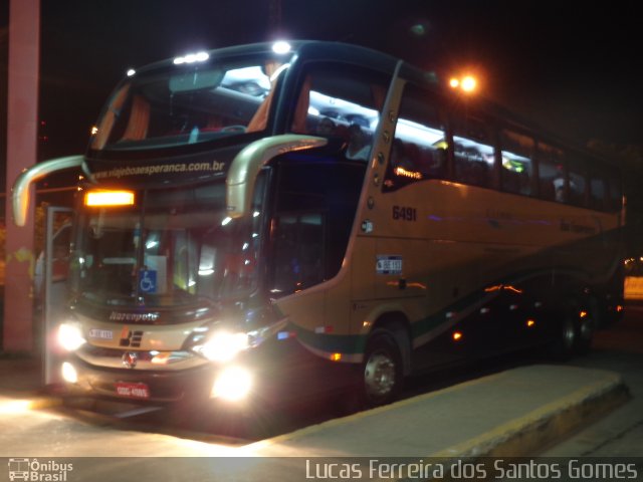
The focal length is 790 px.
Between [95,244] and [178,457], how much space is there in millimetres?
2998

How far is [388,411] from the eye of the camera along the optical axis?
307 inches

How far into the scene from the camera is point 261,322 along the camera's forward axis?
7598 mm

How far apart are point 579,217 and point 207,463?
10979 millimetres

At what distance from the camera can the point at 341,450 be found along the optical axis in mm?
6289

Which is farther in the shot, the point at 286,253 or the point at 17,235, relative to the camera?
the point at 17,235

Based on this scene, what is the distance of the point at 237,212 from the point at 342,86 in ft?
9.04

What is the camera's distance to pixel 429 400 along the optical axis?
27.6ft

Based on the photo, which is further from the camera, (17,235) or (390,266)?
(17,235)

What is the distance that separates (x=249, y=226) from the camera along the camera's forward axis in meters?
7.59

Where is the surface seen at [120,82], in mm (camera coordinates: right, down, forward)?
(-2441, -1918, 9555)

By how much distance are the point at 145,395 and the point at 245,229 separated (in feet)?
6.27

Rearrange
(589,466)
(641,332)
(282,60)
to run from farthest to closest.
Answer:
(641,332), (282,60), (589,466)

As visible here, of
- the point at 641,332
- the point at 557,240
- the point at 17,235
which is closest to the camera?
the point at 17,235

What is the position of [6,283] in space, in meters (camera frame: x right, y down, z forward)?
(-4.59, 0.62, 11.48)

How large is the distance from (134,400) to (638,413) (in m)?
5.83

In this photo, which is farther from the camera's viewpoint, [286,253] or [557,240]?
[557,240]

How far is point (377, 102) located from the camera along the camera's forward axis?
930 centimetres

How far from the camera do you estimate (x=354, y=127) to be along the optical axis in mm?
8930

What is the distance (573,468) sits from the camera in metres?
6.85

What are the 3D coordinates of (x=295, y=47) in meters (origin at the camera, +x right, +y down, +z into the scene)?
(-0.27, -2.04, 8.32)

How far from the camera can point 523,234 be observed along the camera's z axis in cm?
1310

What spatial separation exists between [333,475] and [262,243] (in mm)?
2569
